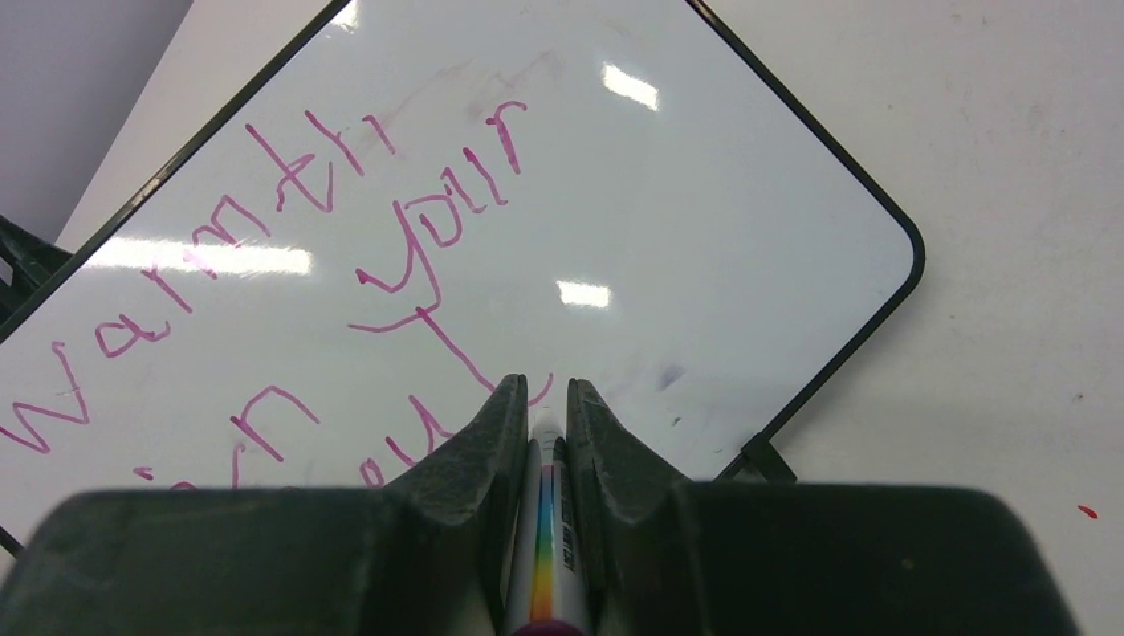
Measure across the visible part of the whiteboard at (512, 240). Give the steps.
Real size ≈ 40.6 cm
Edges: (56, 282), (895, 206)
Size in pixels = √((895 - 56)² + (282 - 206)²) = 842 px
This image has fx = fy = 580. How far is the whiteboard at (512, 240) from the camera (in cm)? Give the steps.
Distance from the camera = focal length · real size / size in pixels = 580 · 40.6 / 842 = 28.0 cm
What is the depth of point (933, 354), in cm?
29.9
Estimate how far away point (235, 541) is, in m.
0.031
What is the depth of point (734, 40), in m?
0.277
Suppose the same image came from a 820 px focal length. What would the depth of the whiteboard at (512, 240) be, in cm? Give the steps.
Distance from the camera = focal length · real size / size in pixels = 820 · 40.6 / 842 = 39.5 cm
